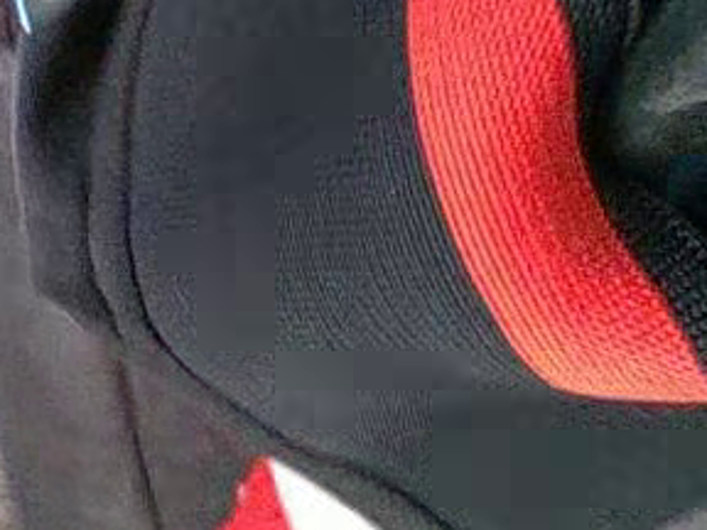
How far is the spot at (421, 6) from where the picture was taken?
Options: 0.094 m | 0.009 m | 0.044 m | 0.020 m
0.094 m
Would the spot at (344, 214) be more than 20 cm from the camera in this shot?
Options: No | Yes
No
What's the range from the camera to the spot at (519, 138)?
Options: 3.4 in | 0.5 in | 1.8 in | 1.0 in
3.4 in
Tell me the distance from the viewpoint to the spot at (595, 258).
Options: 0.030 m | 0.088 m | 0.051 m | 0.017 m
0.088 m
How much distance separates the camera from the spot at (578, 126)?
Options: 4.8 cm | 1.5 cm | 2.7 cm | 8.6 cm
8.6 cm
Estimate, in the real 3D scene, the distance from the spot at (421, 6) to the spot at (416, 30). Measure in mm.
2 mm
